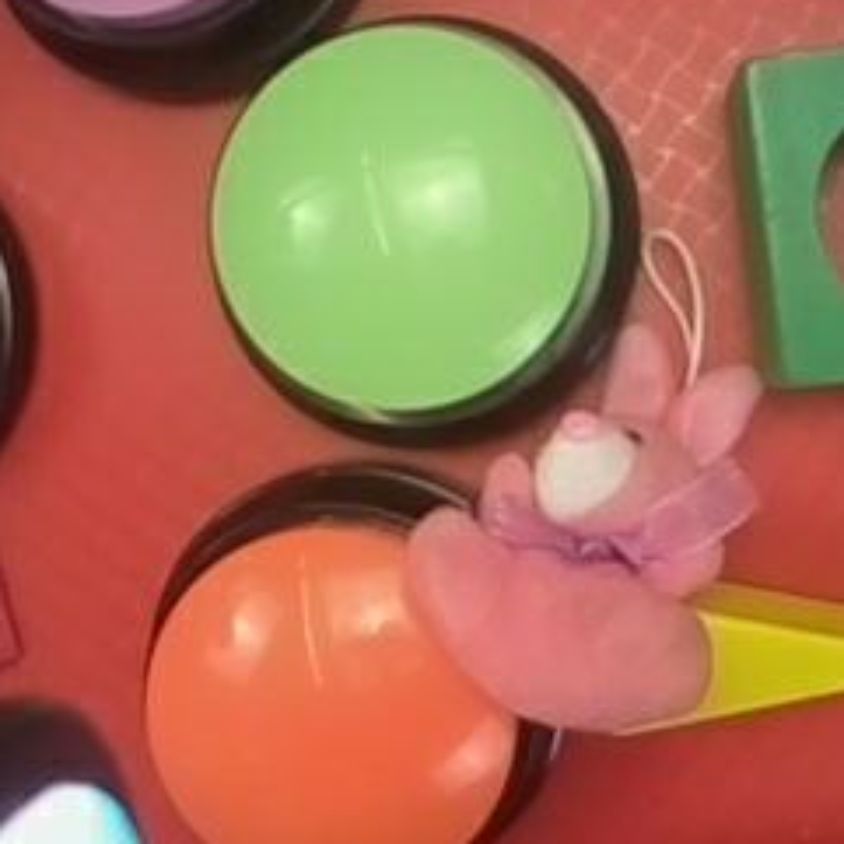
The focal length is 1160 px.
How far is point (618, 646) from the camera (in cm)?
18.2
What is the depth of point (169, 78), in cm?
23.1
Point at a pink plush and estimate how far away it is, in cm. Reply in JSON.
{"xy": [558, 593], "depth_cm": 18.8}
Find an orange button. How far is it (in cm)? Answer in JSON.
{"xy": [327, 744], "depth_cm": 20.4}
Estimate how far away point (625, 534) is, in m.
0.199
